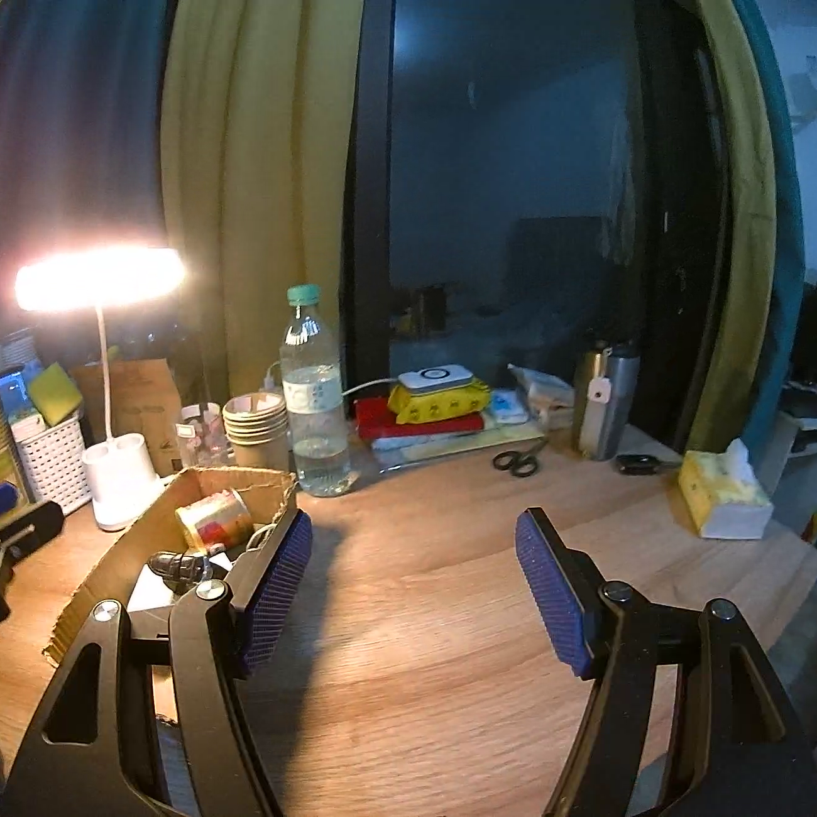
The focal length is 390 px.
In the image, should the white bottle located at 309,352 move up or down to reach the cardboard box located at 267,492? down
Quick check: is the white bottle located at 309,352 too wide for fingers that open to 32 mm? yes
